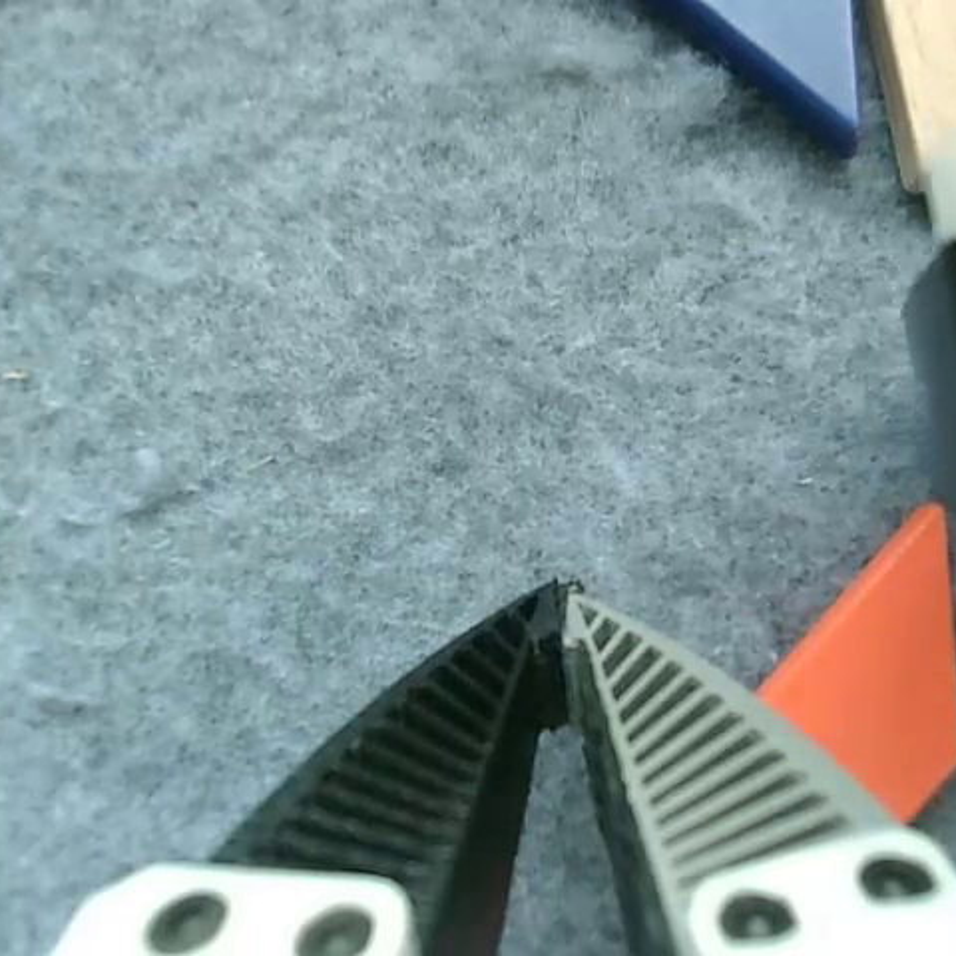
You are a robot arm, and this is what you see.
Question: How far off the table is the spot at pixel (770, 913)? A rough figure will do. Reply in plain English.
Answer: The spot at pixel (770, 913) is 59 mm above the table.

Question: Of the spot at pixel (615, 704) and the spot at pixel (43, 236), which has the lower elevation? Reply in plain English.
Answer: The one that's lower is the spot at pixel (43, 236).

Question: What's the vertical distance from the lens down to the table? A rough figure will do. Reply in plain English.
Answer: The lens's height over the table is 132 mm.

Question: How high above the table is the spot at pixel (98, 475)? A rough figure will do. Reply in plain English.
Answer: The spot at pixel (98, 475) is 0 mm above the table.

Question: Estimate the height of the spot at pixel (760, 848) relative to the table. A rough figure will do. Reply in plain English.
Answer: Measured up from the table, the spot at pixel (760, 848) is at 54 mm.

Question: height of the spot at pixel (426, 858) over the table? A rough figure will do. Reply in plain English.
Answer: The spot at pixel (426, 858) is 52 mm above the table.

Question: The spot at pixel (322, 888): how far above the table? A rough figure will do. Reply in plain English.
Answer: The spot at pixel (322, 888) is 61 mm above the table.

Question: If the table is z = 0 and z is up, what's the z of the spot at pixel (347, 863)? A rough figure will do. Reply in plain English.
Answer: Measured up from the table, the spot at pixel (347, 863) is at 54 mm.

